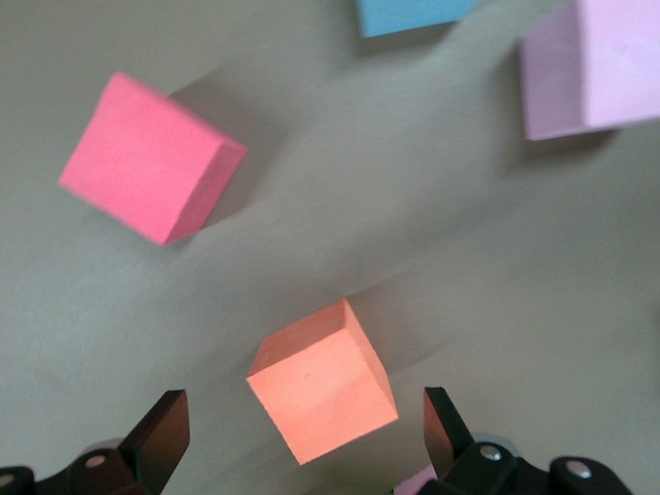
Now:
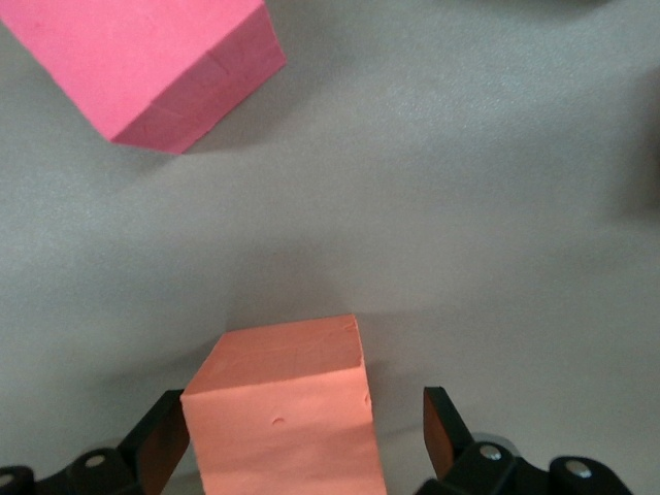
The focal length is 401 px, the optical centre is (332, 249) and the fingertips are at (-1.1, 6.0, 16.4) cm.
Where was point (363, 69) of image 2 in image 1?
[297, 136]
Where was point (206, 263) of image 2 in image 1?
[238, 294]
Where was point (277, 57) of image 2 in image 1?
[241, 151]
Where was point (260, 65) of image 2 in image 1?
[232, 163]
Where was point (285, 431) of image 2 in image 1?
[314, 379]
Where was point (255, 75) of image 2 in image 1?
[231, 169]
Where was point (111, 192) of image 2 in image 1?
[164, 267]
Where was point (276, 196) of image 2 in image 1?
[269, 236]
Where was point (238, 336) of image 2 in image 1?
[273, 336]
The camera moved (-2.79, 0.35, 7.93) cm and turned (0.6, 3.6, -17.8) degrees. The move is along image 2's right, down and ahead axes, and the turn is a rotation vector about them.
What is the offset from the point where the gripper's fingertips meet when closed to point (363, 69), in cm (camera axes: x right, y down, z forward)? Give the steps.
Match in image 1: (297, 136)
Lens distortion: small
Corrected for the turn = (297, 136) rotated by (-0.6, -3.6, 17.8) degrees = (308, 131)
Shift in y = 131 − 69 = 62 px
Pixels from centre = 131 − 249 = -118 px
Depth = (focal length × move down − pixels from centre × move ahead) / shift = (401 × 0.35 − (-118) × 7.93) / 62 = (140.35 − (-935.74)) / 62 = 1076.09 / 62 = 17.4 cm
Right of the camera = (x − centre x) × depth / focal length = (363 − 332) × 17.4 / 401 = 1.3 cm
Down from the camera = (y − centre y) × depth / focal length = (69 − 249) × 17.4 / 401 = -7.8 cm
From the fingertips = (right, down, depth) − fingertips = (1.3, -7.8, 17.4) − (-1.1, 6.0, 16.4) = (2.4, -13.8, 1.0) cm
Is that point where the fingertips would close? no
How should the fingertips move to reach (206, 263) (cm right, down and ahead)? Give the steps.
Match in image 1: (238, 294)
Lens distortion: small
Corrected for the turn = (238, 294) rotated by (-0.6, -3.6, 17.8) degrees = (201, 264)
Shift in x = 201 − 206 = -5 px, too small to triangulate
Depth ≈ 18.3 cm
Right of the camera = (x − centre x) × depth / focal length = (206 − 332) × 18.3 / 401 = -5.8 cm
Down from the camera = (y − centre y) × depth / focal length = (263 − 249) × 18.3 / 401 = 0.6 cm
From the fingertips = (right, down, depth) − fingertips = (-5.8, 0.6, 18.3) − (-1.1, 6.0, 16.4) = (-4.7, -5.4, 1.9) cm
Is that point where the fingertips would close? no
